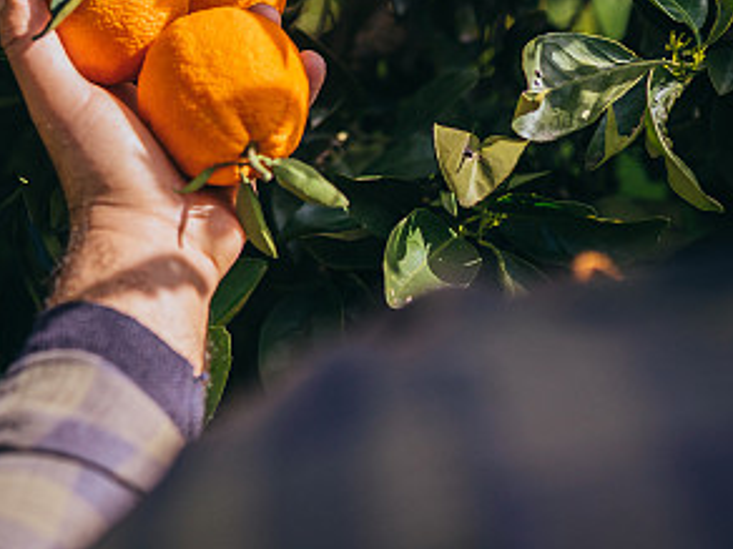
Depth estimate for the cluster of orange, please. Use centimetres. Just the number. 94.3
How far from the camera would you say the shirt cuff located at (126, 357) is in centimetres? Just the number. 83.9
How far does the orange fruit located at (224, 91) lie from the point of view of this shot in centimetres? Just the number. 91.8
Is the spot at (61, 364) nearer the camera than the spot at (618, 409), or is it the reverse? spot at (618, 409)
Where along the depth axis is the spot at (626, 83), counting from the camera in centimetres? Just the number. 98.6
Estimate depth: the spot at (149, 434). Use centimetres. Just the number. 82.2
